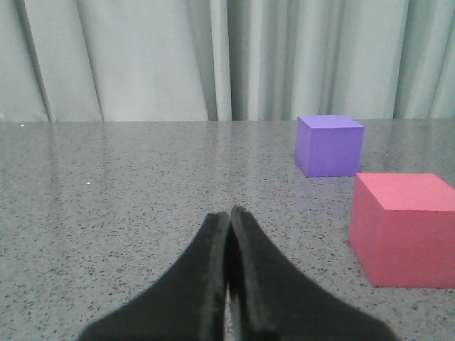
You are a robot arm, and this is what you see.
More than 4 in wide: is that true of the purple foam cube at (328, 144)?
Answer: No.
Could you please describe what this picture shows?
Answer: A purple block and a pinkish-red block sit on a speckled grey surface in front of a pale curtain, with a dark, blurry pointed shape at the bottom edge.
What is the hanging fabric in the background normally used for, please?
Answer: Blocking light or giving privacy.
closer to camera: the dusty pink-red foam cube at (405, 227) or the purple foam cube at (328, 144)?
Answer: Of the dusty pink-red foam cube at (405, 227) and the purple foam cube at (328, 144), the lower depth value goes to the dusty pink-red foam cube.
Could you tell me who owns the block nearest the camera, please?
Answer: I can't tell from the photo.
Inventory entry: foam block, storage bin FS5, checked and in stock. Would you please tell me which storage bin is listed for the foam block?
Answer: The foam block is listed in storage bin FS5.
